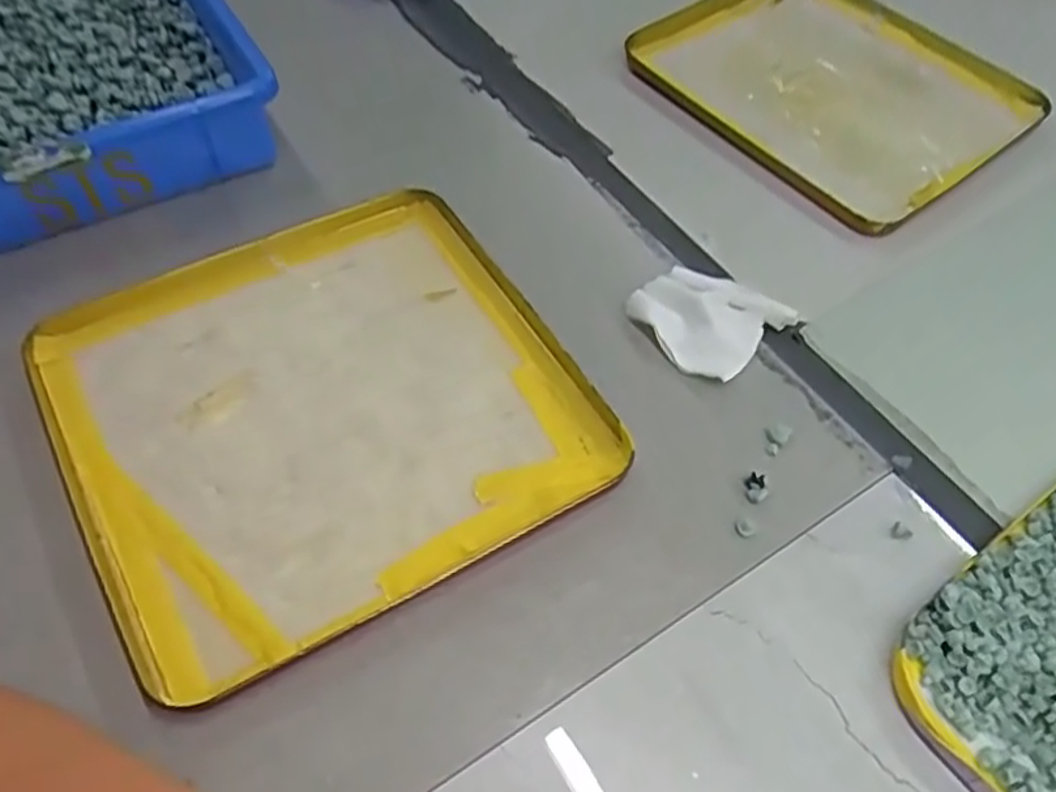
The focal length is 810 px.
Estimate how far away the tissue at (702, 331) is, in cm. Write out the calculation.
Edge pixels: (657, 276), (744, 369)
Actual size: about 7.2 cm
Apparent size = sqrt((744 - 657)^2 + (369 - 276)^2) = 127 px
Depth = focal length * actual size / apparent size = 810 * 7.2 / 127 = 45.9 cm
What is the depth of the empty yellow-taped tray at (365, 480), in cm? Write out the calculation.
Edge pixels: (84, 546), (542, 319)
Actual size: about 26.2 cm
Apparent size = sqrt((542 - 84)^2 + (546 - 319)^2) = 511 px
Depth = focal length * actual size / apparent size = 810 * 26.2 / 511 = 41.5 cm
